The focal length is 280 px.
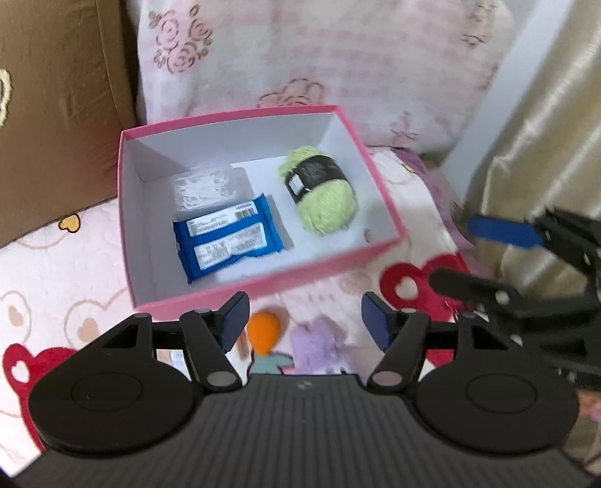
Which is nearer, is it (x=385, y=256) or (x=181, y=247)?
(x=181, y=247)

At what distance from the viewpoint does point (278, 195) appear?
1.296ft

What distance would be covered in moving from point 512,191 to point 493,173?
0.086m

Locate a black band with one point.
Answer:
(317,172)

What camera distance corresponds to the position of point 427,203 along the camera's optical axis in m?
0.446

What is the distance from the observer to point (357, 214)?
374mm

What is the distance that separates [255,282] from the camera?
23.4 centimetres

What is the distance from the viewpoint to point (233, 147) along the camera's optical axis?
0.359m

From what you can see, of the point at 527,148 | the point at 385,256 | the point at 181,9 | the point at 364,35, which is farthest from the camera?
the point at 527,148

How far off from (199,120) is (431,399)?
332 millimetres

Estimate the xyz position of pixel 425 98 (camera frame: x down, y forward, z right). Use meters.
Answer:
(-0.239, 0.386, 0.205)

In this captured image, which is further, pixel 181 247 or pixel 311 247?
pixel 311 247

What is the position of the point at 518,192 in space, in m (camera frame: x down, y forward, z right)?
(-0.124, 0.546, 0.551)

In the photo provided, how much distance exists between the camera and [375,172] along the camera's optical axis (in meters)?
0.318

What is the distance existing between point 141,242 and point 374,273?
0.306 meters

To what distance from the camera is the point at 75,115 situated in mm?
198

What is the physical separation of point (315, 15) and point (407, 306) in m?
0.394

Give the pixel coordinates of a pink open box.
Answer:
(318, 271)

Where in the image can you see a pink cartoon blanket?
(54,270)

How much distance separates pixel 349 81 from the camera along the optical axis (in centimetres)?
33.5

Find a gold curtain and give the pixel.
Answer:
[544, 130]

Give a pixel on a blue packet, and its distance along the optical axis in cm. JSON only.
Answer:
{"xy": [228, 239], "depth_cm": 33.1}
